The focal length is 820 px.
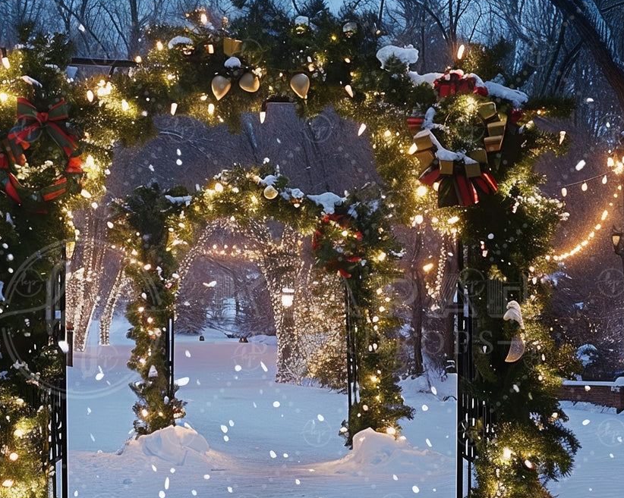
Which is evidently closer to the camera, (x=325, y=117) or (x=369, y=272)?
(x=369, y=272)

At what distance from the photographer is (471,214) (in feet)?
22.9

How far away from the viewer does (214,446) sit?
50.4 feet

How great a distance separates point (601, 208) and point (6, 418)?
25.6 meters

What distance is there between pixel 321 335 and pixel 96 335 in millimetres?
30754

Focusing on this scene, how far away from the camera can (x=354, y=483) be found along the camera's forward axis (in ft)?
38.2

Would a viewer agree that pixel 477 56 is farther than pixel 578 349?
No

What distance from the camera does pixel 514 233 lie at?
6.86m

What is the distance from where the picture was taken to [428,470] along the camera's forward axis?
12577 mm

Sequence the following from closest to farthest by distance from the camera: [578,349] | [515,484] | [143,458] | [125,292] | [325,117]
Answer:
1. [515,484]
2. [143,458]
3. [578,349]
4. [325,117]
5. [125,292]

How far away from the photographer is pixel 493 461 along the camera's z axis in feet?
21.6

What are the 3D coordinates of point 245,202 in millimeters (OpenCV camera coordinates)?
(-1128, -774, 13931)

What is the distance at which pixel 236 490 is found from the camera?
36.4 ft

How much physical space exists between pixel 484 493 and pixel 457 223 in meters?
2.25

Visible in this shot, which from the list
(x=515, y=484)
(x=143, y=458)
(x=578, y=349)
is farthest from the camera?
(x=578, y=349)

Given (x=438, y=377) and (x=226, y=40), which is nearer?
(x=226, y=40)

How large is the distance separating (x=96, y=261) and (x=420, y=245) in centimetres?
1362

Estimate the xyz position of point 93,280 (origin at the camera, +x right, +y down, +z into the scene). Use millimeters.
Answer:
(-8532, 1237, 31633)

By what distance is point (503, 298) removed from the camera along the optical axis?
6742 mm

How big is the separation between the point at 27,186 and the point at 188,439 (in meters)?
8.05

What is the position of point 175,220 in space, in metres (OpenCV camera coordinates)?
(-2.43, -0.50, 14.58)

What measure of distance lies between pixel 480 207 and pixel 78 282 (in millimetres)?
26354

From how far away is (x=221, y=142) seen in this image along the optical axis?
31.6m
